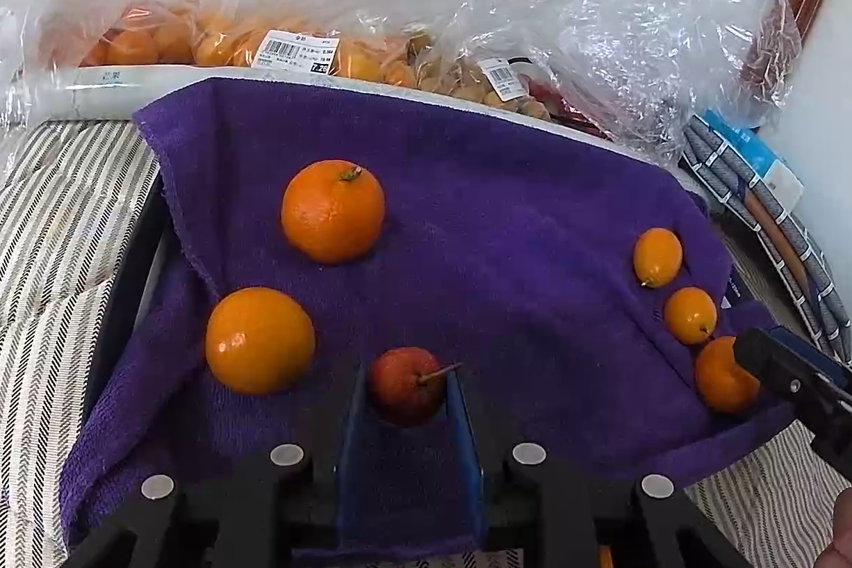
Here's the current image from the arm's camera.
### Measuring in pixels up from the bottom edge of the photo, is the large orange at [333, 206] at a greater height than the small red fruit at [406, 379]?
yes

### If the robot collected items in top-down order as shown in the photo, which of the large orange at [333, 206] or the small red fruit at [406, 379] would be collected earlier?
the large orange

